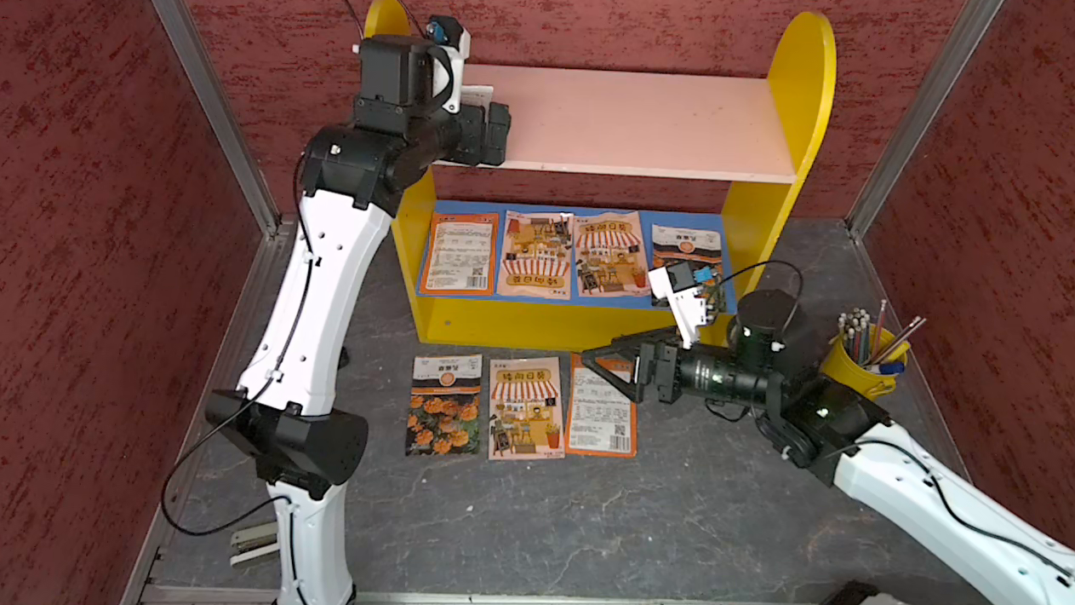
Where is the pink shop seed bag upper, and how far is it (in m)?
(524, 393), 0.984 m
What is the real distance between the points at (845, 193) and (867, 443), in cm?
84.6
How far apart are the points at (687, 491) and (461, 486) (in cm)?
32.8
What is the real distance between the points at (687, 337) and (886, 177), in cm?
76.7
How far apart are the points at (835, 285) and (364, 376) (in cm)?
87.0
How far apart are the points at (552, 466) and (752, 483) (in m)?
0.29
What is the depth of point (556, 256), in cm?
98.3
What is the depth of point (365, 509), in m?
0.87
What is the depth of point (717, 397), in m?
0.63
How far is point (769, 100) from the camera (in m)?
0.82
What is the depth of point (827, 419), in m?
0.55
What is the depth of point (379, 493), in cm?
88.7
